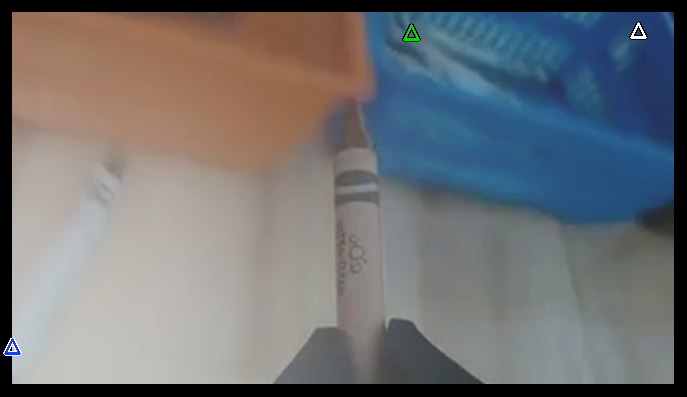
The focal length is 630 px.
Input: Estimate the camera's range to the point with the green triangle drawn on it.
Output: Roughly 290 millimetres.
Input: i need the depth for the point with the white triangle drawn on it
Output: Roughly 296 millimetres.
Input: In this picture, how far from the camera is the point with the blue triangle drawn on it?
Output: Roughly 150 millimetres.
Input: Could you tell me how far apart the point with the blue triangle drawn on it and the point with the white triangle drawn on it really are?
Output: Roughly 282 millimetres.
